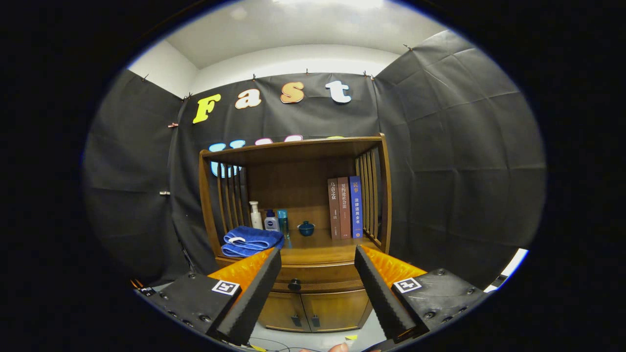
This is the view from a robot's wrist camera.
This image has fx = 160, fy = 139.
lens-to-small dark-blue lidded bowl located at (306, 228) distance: 635 mm
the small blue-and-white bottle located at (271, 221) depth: 646 mm
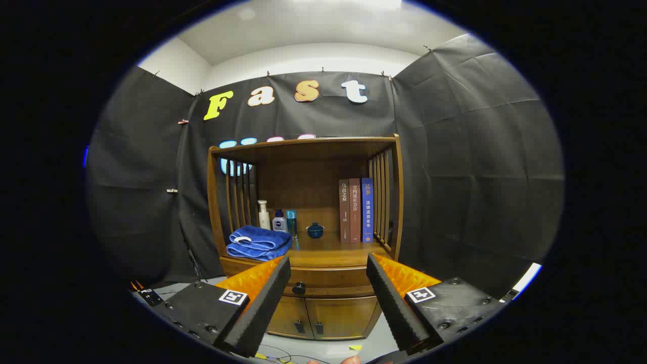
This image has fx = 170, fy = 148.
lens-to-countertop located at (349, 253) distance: 501 mm
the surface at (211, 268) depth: 1029 mm
